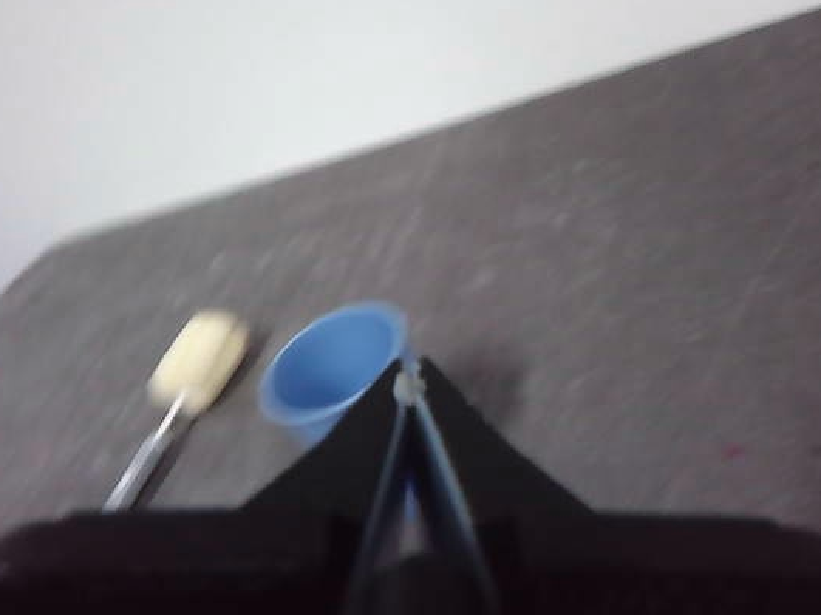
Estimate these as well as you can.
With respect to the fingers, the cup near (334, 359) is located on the left.
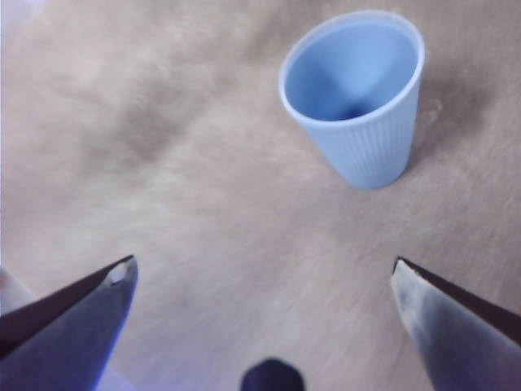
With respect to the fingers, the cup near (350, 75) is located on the right.
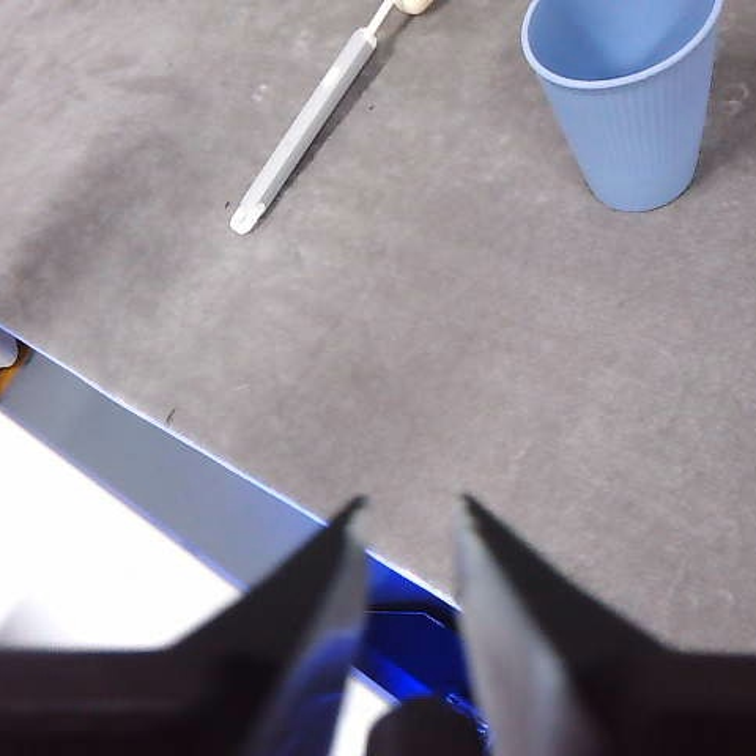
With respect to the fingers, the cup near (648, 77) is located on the right.
